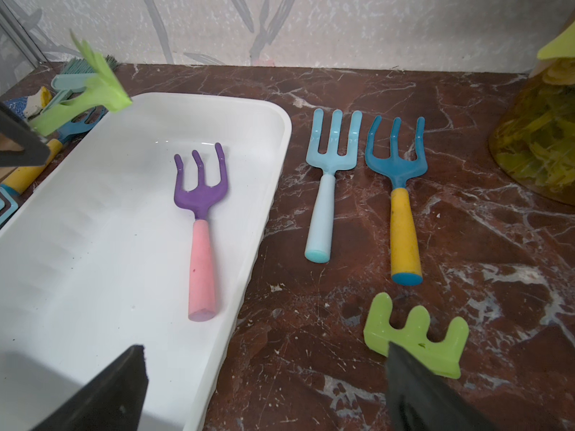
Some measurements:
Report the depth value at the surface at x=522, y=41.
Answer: 16.5 in
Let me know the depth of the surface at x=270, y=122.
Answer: 11.6 in
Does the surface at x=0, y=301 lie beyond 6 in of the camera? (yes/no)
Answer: Yes
